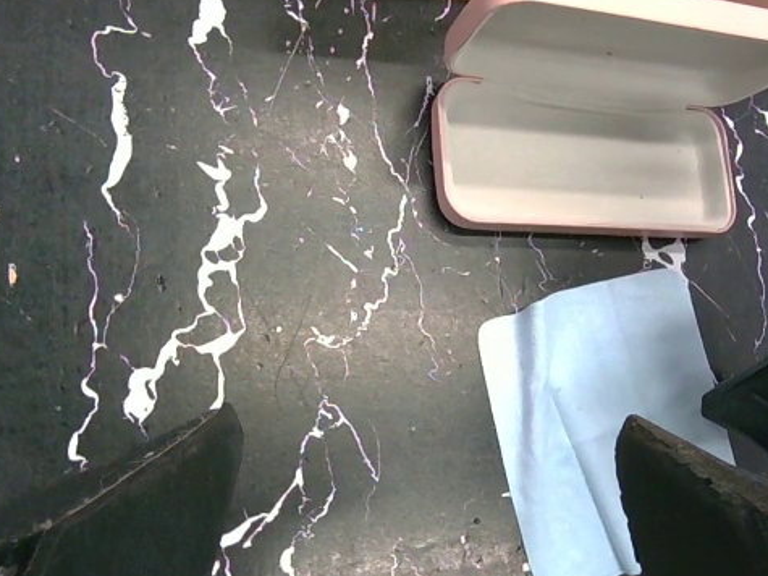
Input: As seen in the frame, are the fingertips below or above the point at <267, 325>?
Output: Below.
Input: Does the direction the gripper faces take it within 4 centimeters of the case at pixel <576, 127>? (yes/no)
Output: No.
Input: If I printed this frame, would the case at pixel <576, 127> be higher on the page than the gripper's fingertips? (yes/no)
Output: Yes.
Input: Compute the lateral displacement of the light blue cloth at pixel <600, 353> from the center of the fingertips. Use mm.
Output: 82 millimeters right.
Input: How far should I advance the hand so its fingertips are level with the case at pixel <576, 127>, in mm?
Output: 207 millimeters.
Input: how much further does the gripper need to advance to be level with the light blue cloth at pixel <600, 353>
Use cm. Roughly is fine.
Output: 11 centimeters.
